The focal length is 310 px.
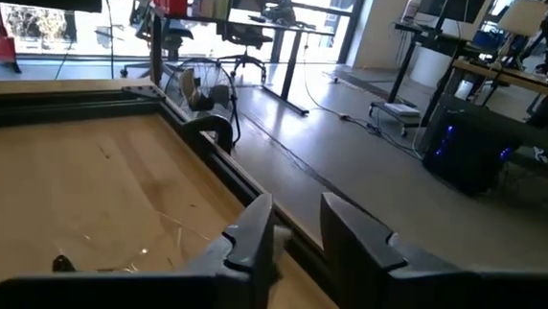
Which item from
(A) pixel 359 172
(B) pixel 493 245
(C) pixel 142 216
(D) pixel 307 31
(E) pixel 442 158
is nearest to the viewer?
(C) pixel 142 216

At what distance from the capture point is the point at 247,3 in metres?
2.76

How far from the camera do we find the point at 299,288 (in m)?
0.29

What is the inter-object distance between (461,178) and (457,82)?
2.967 feet

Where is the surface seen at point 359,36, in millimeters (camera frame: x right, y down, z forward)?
(1304, -1788, 4730)

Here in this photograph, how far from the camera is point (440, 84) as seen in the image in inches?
113.31

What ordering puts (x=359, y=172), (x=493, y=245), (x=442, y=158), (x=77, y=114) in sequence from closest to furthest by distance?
1. (x=77, y=114)
2. (x=493, y=245)
3. (x=359, y=172)
4. (x=442, y=158)

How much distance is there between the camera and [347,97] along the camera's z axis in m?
3.77

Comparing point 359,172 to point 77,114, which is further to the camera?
point 359,172

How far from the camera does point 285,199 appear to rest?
180.1 cm

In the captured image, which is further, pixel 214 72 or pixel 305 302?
pixel 214 72

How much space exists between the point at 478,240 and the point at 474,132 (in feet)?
2.69

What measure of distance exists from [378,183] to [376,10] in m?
3.48

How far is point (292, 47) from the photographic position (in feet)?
9.60

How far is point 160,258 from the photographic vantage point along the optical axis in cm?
28.3

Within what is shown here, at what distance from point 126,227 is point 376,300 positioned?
0.978 feet

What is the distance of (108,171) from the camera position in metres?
0.38

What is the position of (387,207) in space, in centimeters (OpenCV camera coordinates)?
(70.4, 32.9, 194.0)

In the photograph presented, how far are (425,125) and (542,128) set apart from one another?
0.88m

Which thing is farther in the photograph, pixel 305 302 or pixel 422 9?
pixel 422 9

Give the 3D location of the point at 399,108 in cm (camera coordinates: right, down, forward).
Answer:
(125.7, -45.9, 313.9)

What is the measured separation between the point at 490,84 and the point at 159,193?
313.7 centimetres

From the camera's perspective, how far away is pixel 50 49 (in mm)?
2709
